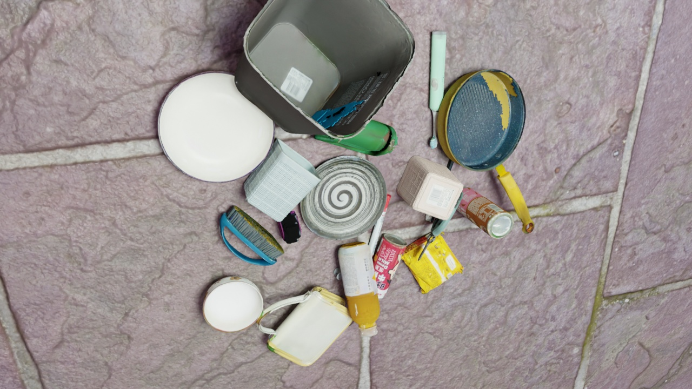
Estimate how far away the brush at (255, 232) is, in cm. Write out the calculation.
Opposite edges: (221, 215), (275, 262)
True size parallel to the image plane ~ 13.5 cm
Size in the image = sqrt((275 - 221)**2 + (262 - 215)**2) = 72 px
Focal length ~ 500 px
Distance = focal length * true size / size in the image = 500 * 13.5 / 72 = 93.8 cm
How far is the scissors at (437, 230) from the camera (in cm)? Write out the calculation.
Opposite edges: (462, 195), (418, 257)
True size parallel to the image plane ~ 15.4 cm
Size in the image = sqrt((462 - 418)**2 + (257 - 195)**2) = 76 px
Distance = focal length * true size / size in the image = 500 * 15.4 / 76 = 101.3 cm
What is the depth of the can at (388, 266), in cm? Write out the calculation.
Opposite edges: (401, 238), (378, 297)
True size parallel to the image plane ~ 13.5 cm
Size in the image = sqrt((401 - 378)**2 + (297 - 238)**2) = 63 px
Distance = focal length * true size / size in the image = 500 * 13.5 / 63 = 107.1 cm
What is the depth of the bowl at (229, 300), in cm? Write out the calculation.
Opposite edges: (202, 304), (263, 304)
True size parallel to the image plane ~ 11.9 cm
Size in the image = 263 - 202 = 61 px
Distance = focal length * true size / size in the image = 500 * 11.9 / 61 = 97.5 cm
